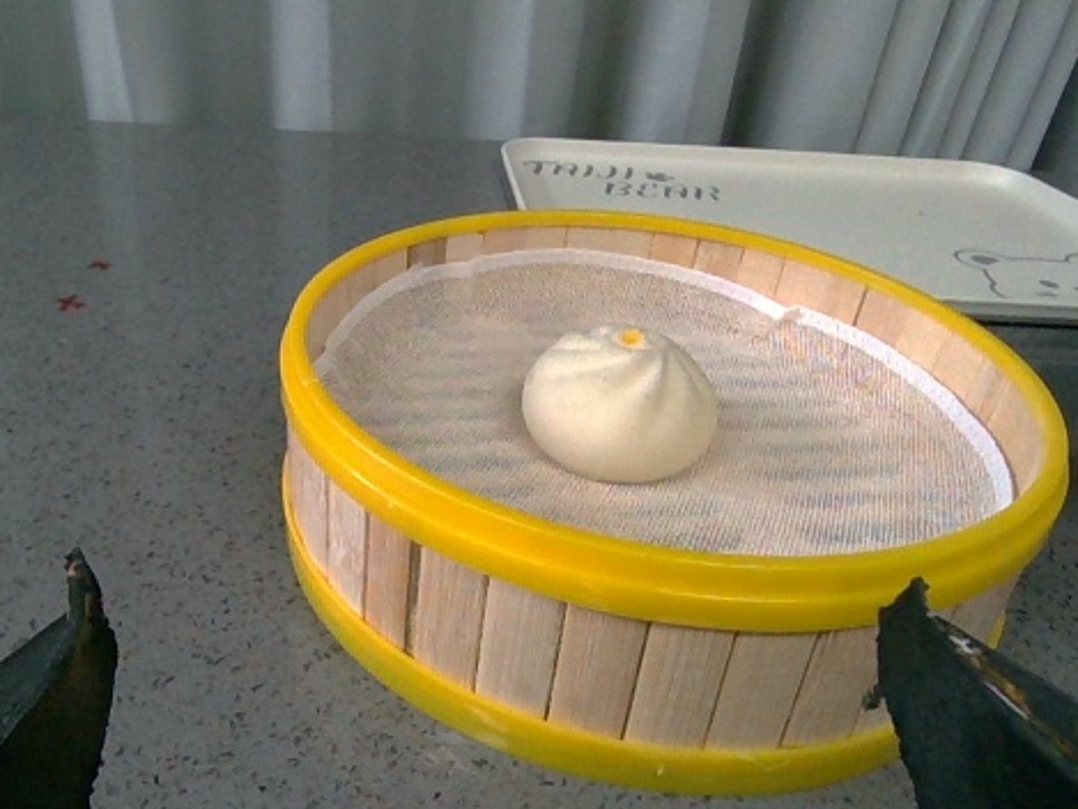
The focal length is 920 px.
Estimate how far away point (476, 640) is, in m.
0.206
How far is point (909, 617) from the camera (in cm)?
9.6
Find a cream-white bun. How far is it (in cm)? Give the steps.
Location: (619, 405)
Edges: (522, 404), (715, 404)
Apparent span = 715 - 522 = 193 px
Real span ≈ 5.6 cm
Distance from the camera = focal length * real span / apparent span = 920 * 5.6 / 193 = 26.7 cm
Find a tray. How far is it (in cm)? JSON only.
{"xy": [987, 237], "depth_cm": 57.4}
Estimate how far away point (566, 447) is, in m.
0.268
